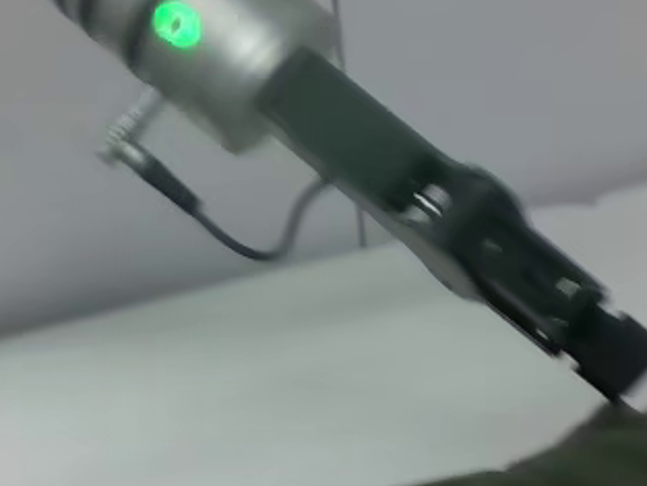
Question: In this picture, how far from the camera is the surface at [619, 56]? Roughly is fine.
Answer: About 93 centimetres from the camera.

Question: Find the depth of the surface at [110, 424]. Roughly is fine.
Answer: It's about 65 centimetres away.

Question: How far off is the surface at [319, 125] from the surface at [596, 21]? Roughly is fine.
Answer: ~50 centimetres

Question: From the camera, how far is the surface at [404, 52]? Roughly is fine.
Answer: Close to 86 centimetres.

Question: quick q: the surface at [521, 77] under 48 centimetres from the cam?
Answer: Nope

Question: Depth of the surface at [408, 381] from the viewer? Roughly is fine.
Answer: I'd estimate 65 centimetres.

